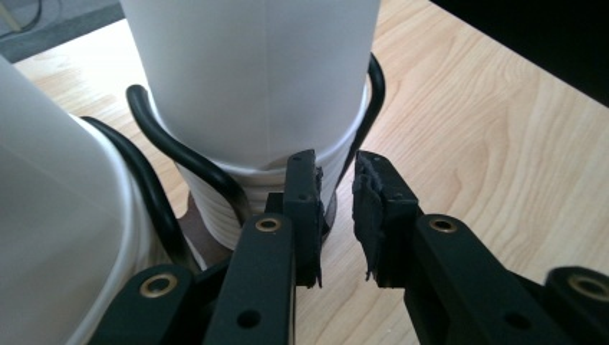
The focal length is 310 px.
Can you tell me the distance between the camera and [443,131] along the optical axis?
0.290 metres

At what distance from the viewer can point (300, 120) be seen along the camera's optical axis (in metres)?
0.098

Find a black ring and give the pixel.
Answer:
(165, 147)

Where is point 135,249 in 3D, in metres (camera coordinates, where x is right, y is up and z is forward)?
(-0.047, -0.021, 0.086)

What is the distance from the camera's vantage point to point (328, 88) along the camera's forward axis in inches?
3.69

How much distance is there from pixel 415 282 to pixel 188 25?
0.081 m

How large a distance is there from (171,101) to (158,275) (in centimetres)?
5.7

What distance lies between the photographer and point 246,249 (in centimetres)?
6.4

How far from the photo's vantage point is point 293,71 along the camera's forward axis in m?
0.083

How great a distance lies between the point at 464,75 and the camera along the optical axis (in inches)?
13.05

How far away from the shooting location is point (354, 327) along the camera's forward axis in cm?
20.1

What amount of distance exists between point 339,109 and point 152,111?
68 millimetres

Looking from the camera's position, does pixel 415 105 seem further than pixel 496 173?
Yes

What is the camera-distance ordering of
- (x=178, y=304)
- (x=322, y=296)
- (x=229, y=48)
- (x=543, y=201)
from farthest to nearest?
(x=543, y=201)
(x=322, y=296)
(x=229, y=48)
(x=178, y=304)

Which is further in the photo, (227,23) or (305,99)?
(305,99)

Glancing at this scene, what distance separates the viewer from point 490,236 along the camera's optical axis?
242mm

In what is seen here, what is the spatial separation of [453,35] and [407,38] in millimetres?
60

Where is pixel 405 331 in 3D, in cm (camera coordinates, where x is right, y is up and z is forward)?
(6.6, -10.4, 20.3)
